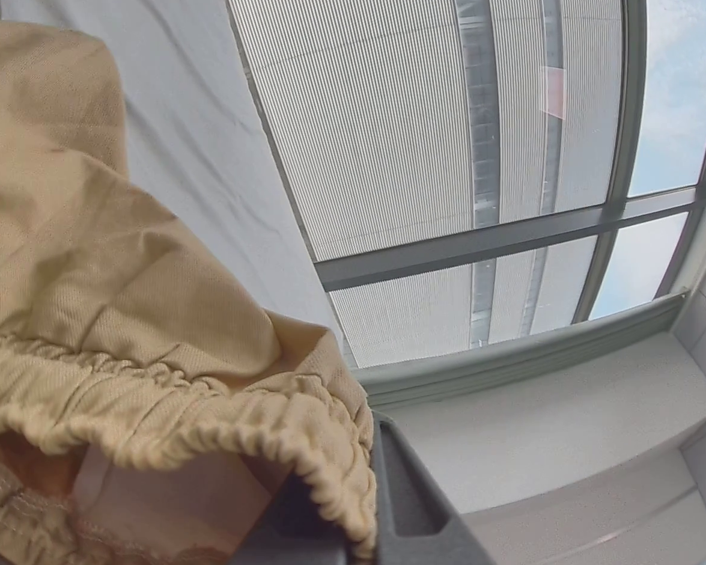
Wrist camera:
dist the spot at pixel (473,30) to the spot at pixel (504,199), in inches? Just the number.

30.6

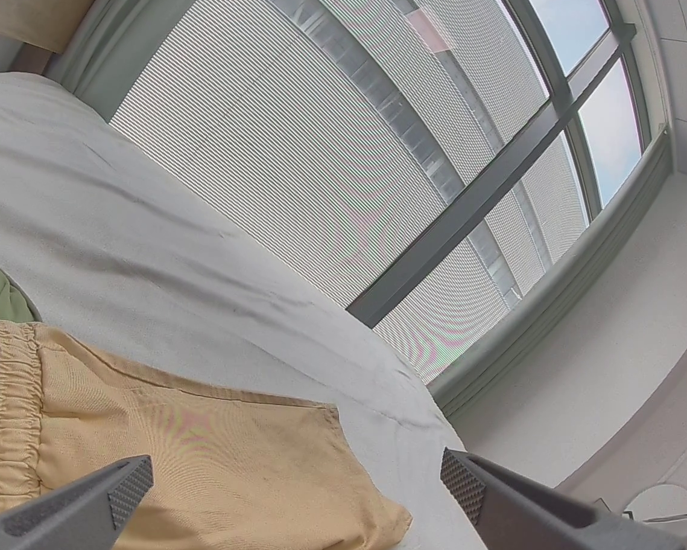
dist the spot at pixel (227,485) to the spot at pixel (507,409), in inches? Just the number.

84.0

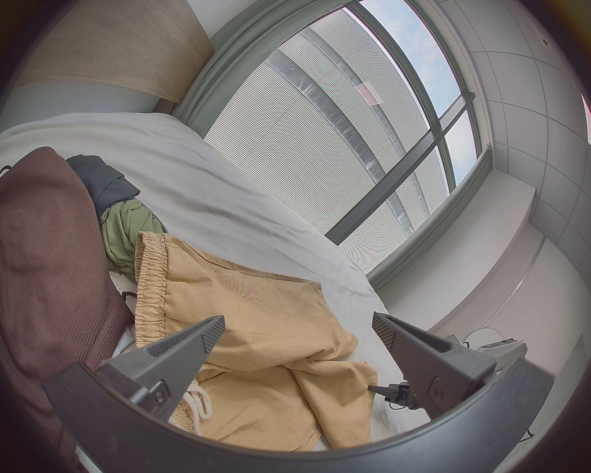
dist the spot at pixel (411,298) to the spot at pixel (155,253), in inches? Just the number.

88.5

